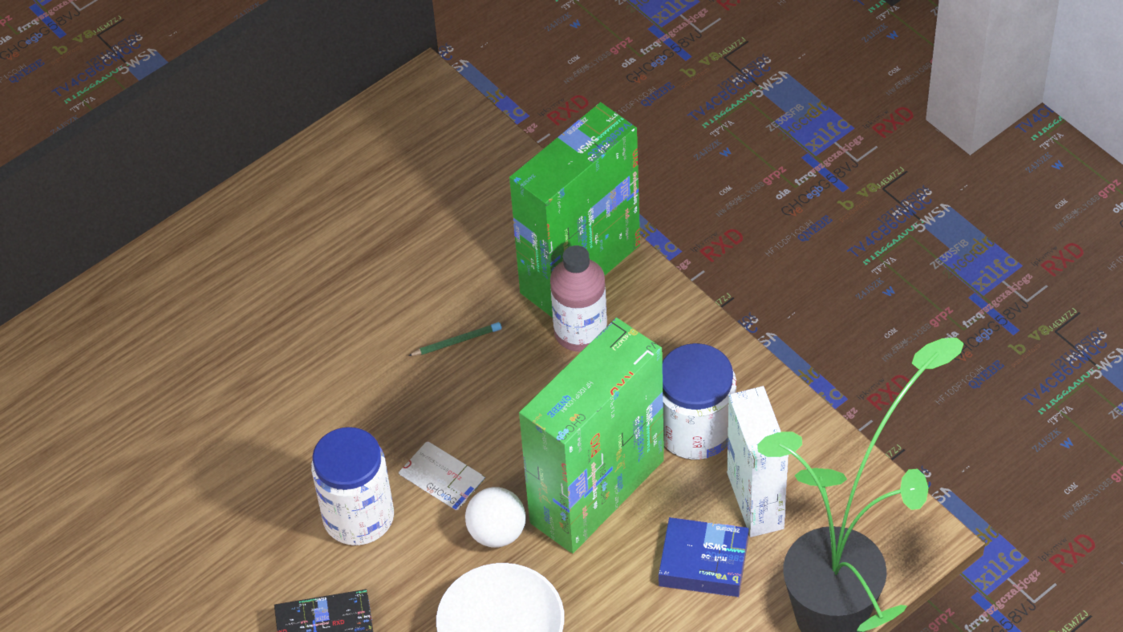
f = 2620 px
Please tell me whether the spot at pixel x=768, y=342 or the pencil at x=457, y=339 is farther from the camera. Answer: The spot at pixel x=768, y=342
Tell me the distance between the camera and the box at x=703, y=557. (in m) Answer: 2.9 m
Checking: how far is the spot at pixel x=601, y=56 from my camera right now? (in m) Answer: 4.4 m
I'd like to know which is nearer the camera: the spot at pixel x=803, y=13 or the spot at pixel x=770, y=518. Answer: The spot at pixel x=770, y=518
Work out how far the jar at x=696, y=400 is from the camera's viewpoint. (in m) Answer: 2.9 m
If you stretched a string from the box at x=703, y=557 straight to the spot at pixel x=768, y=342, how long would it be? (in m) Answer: 1.2 m
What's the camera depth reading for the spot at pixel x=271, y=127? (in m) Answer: 3.2 m
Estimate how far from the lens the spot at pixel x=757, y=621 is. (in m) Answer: 2.9 m
